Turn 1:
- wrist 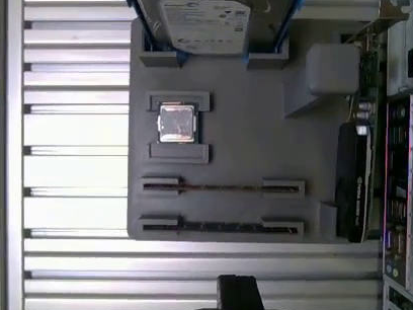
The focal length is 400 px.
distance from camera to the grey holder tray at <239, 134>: 366 millimetres.
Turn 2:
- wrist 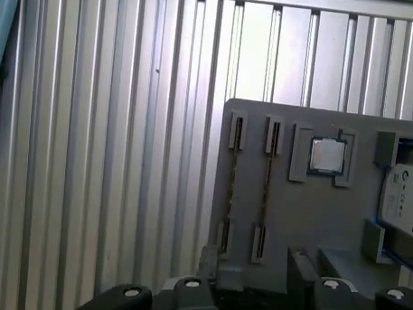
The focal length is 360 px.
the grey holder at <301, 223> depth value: 366 millimetres.
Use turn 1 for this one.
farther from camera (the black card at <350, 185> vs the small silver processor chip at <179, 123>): The small silver processor chip.
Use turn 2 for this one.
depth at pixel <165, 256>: 384 millimetres.
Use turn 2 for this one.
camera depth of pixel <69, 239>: 387 millimetres.
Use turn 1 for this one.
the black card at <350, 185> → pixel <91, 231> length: 235 millimetres.
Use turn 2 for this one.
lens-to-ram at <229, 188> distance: 364 millimetres.
